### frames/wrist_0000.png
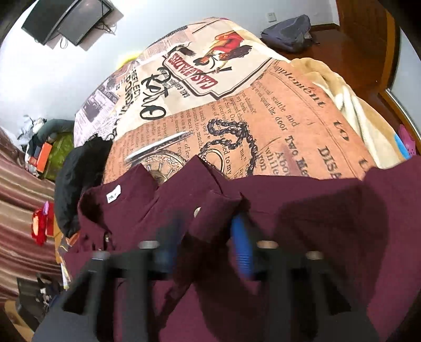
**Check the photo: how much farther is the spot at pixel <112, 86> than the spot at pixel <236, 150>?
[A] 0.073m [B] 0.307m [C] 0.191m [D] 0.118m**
B

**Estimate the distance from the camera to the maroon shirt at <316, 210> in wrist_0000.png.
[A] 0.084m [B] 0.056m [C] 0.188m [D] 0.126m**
A

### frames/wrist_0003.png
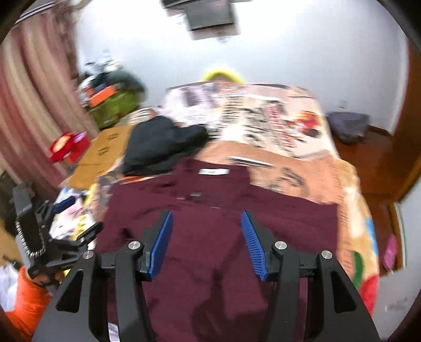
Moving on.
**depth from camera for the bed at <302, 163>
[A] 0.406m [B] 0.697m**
A

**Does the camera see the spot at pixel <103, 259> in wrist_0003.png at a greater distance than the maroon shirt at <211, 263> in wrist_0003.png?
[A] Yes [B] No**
B

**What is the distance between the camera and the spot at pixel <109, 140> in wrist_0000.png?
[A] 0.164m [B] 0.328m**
B

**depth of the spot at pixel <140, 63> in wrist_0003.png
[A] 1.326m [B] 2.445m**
A

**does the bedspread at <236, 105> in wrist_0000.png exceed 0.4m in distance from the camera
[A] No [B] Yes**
A

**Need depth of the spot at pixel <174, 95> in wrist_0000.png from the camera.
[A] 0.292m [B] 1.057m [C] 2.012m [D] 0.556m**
A

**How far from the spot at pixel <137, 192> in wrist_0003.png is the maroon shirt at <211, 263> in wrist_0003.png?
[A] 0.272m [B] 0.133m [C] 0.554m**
A

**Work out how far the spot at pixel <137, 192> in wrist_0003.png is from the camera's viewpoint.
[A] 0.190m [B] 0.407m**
B

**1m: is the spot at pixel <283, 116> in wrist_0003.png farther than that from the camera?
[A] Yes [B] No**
B

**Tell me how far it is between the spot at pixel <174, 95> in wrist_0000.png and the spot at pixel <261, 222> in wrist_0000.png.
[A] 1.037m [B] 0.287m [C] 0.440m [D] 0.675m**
B

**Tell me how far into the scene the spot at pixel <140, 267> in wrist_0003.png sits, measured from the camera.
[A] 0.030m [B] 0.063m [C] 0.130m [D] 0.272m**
B

